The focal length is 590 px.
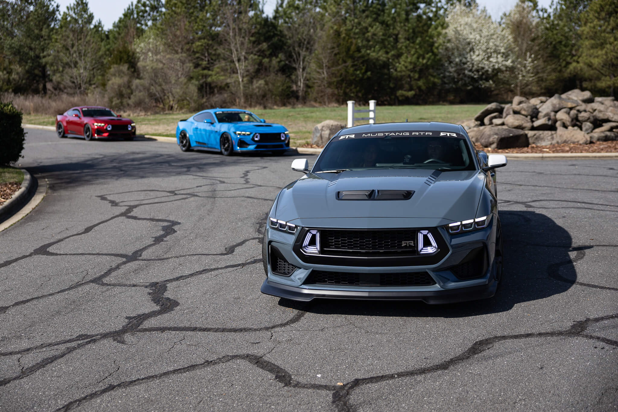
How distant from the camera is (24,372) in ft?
12.1

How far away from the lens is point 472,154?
6039mm

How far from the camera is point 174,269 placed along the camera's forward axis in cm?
605

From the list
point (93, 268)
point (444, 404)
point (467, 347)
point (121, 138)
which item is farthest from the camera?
point (121, 138)

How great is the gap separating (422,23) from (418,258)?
6904 centimetres

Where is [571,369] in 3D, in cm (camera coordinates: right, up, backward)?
(157, -98, -353)

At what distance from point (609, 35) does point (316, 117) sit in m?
37.1

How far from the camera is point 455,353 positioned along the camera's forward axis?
3832mm

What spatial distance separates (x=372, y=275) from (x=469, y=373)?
110 centimetres

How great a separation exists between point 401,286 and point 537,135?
16343 mm

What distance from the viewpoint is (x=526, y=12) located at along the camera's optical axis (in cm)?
6731

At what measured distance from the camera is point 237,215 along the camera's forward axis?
875cm

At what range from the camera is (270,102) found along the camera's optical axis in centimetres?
5222

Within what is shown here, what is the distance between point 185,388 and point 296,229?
1594 mm

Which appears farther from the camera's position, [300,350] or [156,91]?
[156,91]

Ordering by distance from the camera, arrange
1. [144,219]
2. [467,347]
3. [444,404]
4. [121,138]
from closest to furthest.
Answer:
[444,404] < [467,347] < [144,219] < [121,138]

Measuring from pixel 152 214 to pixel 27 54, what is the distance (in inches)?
2521

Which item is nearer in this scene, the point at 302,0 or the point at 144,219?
the point at 144,219

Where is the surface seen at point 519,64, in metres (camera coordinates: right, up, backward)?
(22.68, 15.23, -63.38)

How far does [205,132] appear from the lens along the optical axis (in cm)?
1928

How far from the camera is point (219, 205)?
967 cm

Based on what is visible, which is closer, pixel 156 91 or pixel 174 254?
pixel 174 254

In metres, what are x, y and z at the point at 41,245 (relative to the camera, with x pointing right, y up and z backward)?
(-3.30, -0.49, -7.27)
